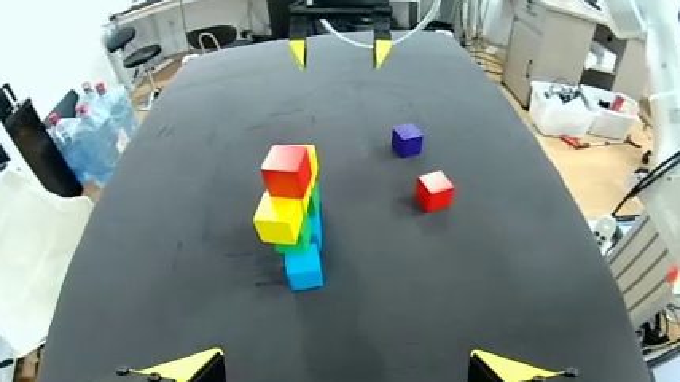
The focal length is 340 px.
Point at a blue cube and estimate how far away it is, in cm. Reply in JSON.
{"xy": [303, 266], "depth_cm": 29.5}
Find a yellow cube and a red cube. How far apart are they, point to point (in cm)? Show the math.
Yellow cube: pixel (277, 217), depth ≈ 25.5 cm
Red cube: pixel (285, 166), depth ≈ 24.7 cm
Offset across the image ≈ 3.9 cm
Depth offset = 25.5 - 24.7 = 0.8 cm
Total distance = √(offset across the image² + depth offset²) = √(3.9² + 0.8²) = 4.0 cm
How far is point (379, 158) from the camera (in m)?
0.425
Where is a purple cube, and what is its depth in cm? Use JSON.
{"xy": [405, 134], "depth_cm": 40.6}
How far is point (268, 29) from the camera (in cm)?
269.1
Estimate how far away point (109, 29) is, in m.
1.873
